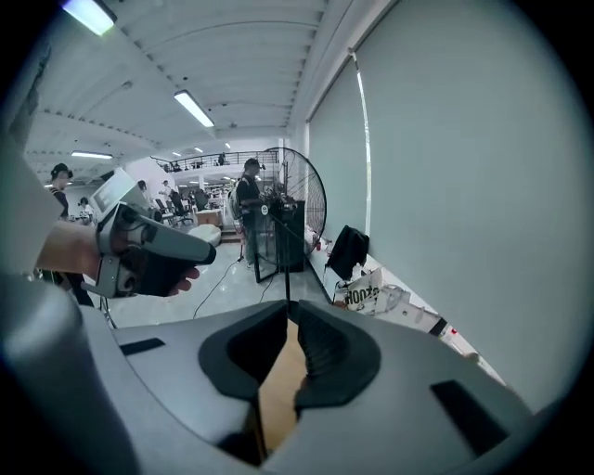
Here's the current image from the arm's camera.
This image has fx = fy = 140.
<question>Along the viewing direction, how far away is the spot at pixel (244,288)?</question>
<answer>1.85 m</answer>
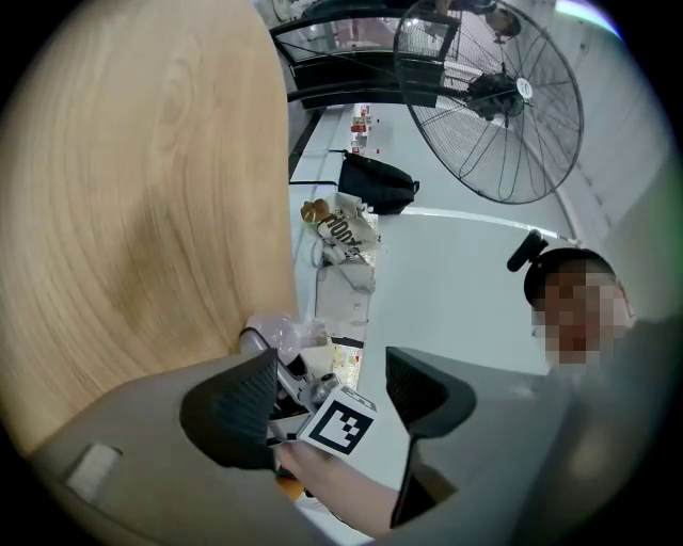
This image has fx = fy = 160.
<question>Along the viewing direction, how far away is the spot at pixel (375,261)?</question>
<answer>0.94 m</answer>
